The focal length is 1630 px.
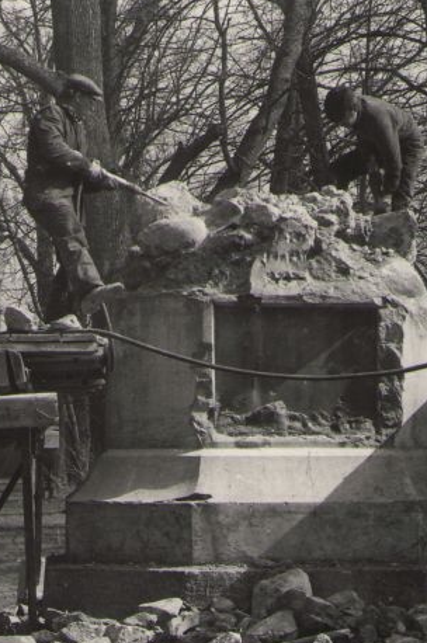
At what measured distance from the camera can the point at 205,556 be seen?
384 inches

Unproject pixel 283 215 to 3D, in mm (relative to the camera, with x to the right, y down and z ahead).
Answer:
(452, -689, 10605)

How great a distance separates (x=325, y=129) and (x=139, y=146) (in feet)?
8.39

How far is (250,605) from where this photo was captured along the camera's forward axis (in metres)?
9.51

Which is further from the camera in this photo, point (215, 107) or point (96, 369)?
point (215, 107)

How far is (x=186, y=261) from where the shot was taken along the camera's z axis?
10560 mm

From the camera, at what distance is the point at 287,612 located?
8.99m

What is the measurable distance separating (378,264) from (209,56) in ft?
34.5

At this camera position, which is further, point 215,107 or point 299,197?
point 215,107

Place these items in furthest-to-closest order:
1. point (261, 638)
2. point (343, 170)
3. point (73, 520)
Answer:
point (343, 170), point (73, 520), point (261, 638)

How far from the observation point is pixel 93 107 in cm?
1755

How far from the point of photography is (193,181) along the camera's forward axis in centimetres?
2181

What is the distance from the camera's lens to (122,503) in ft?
33.0

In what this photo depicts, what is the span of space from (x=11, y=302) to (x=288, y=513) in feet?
76.4

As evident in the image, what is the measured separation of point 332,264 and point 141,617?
9.12ft

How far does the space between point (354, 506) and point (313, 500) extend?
0.25 metres

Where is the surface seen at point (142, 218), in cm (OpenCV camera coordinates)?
(-48, -70, 1116)

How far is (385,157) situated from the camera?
1185 centimetres

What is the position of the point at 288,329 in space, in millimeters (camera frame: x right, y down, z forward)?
(483, 50, 10450)

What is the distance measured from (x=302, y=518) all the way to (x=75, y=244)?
3.15 meters

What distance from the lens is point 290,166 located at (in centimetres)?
1996

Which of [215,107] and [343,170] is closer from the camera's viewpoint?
[343,170]

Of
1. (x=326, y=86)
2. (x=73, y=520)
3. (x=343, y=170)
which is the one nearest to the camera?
(x=73, y=520)
